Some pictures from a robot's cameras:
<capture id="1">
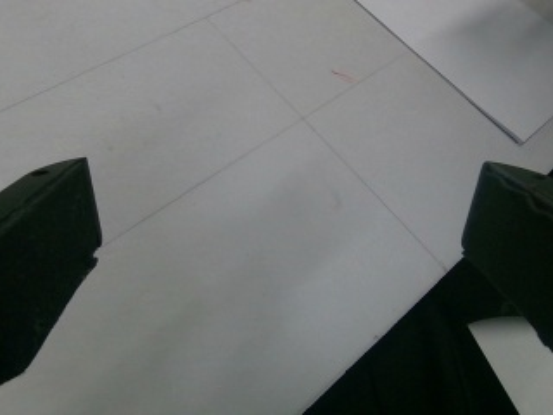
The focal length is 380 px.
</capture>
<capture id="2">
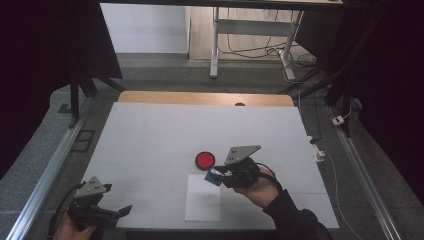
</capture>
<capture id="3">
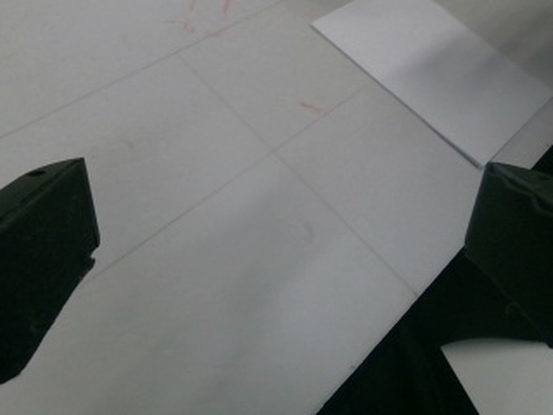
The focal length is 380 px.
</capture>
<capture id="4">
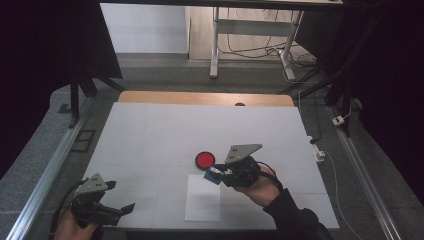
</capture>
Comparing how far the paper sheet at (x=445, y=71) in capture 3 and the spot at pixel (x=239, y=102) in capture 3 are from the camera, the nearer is the spot at pixel (x=239, y=102) in capture 3.
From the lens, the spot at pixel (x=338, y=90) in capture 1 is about 0.22 m away.
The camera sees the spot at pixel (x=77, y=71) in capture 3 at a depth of 0.21 m.
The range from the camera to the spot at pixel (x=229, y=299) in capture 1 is 0.16 m.
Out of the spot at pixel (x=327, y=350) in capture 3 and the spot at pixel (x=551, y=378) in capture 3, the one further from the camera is the spot at pixel (x=551, y=378) in capture 3.
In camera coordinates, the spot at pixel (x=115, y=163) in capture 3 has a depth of 0.19 m.
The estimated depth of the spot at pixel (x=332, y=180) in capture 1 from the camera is 0.19 m.
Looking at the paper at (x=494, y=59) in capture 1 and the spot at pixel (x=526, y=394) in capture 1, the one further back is the paper at (x=494, y=59) in capture 1.
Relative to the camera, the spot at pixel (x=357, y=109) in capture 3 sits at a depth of 0.24 m.
